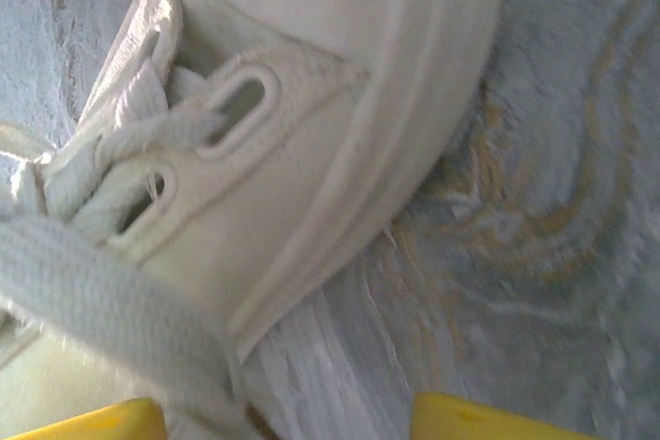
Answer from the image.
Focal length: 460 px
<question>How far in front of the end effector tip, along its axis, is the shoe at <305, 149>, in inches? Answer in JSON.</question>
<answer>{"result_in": 1.1}</answer>
